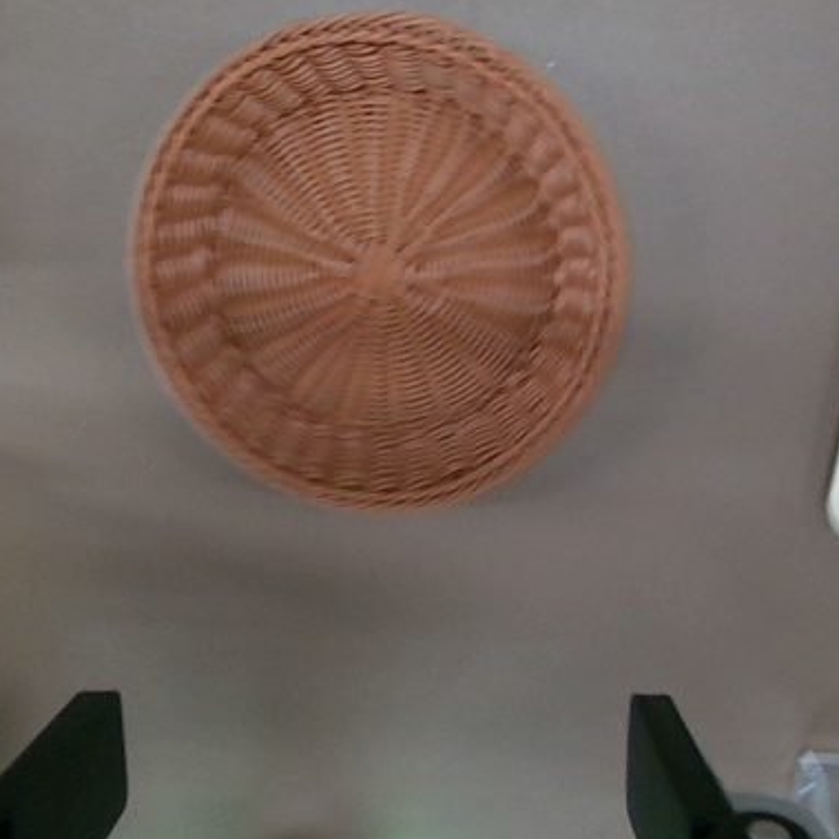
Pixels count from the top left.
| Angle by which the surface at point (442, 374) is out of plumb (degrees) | 88° |
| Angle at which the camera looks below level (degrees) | 72° |
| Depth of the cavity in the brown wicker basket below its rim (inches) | 1.9 inches |
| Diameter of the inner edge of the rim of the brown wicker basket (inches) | 10.8 inches |
